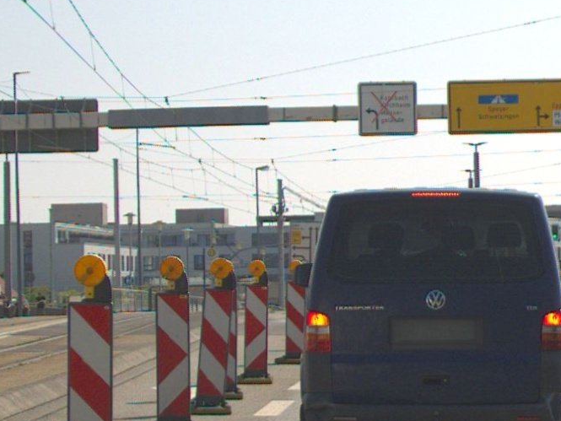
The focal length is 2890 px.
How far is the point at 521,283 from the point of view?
1903 cm

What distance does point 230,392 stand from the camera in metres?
27.9

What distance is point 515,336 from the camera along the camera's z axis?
18994 millimetres

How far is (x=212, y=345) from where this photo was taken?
79.5 ft

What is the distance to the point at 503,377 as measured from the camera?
1897 cm

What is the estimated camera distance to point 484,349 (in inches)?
741
